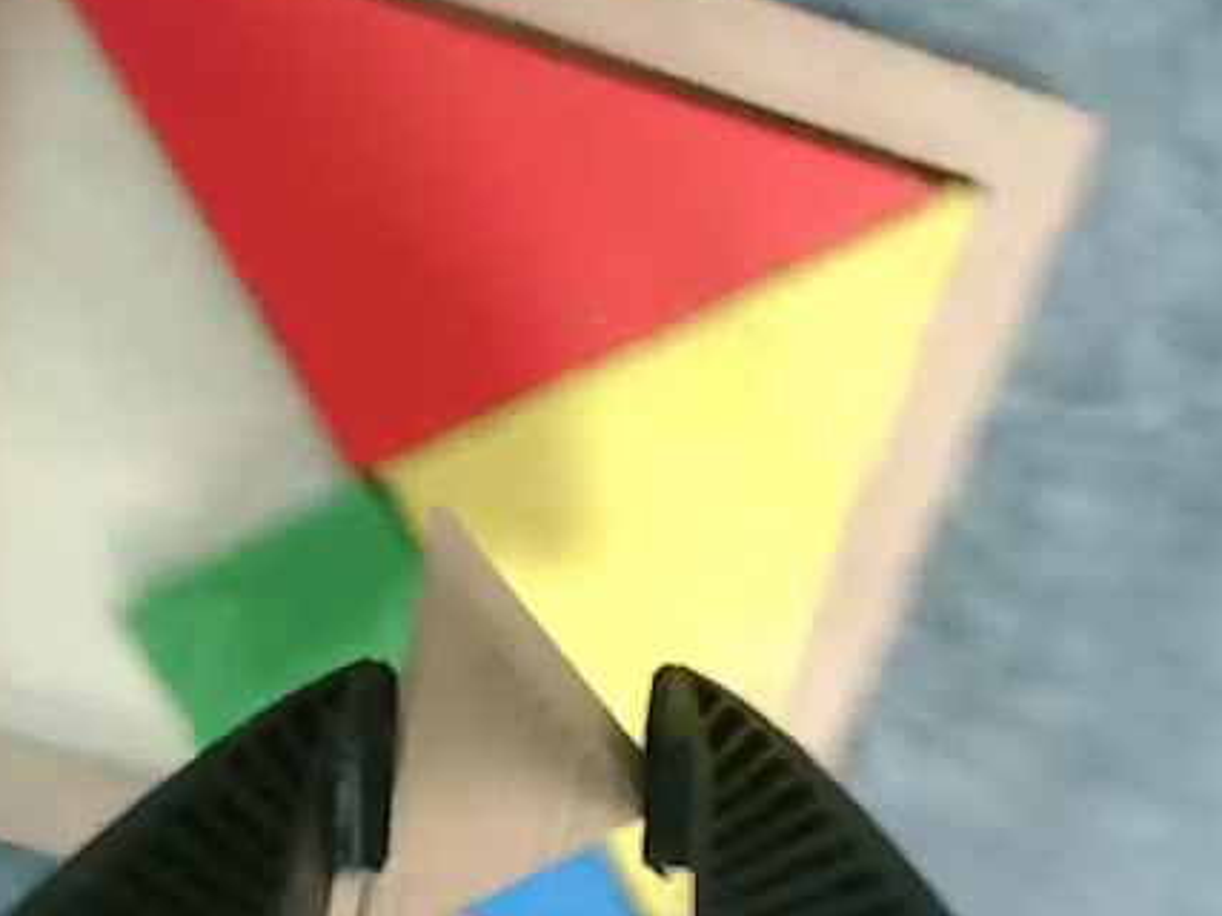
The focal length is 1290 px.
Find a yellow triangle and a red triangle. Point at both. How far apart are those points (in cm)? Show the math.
Yellow triangle: at (662, 496), depth ~ 14.3 cm
Red triangle: at (453, 210), depth ~ 13.5 cm
Offset across the image ~ 3.8 cm
Depth offset = 14.3 - 13.5 = 0.8 cm
Distance = sqrt(offset across the image**2 + depth offset**2) = sqrt(3.8**2 + 0.8**2) = 3.9 cm
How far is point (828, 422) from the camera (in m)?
0.139
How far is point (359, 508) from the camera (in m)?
0.146
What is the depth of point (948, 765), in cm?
16.0
